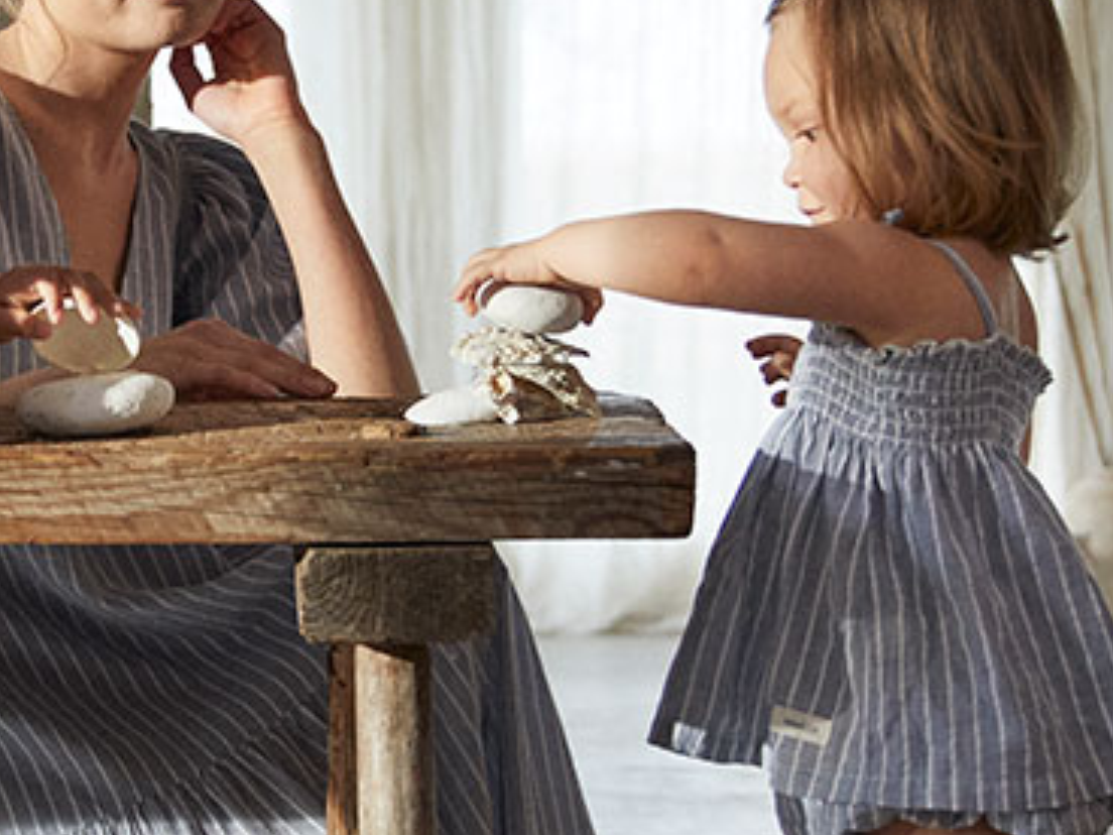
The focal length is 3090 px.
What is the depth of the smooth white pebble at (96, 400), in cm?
230.5
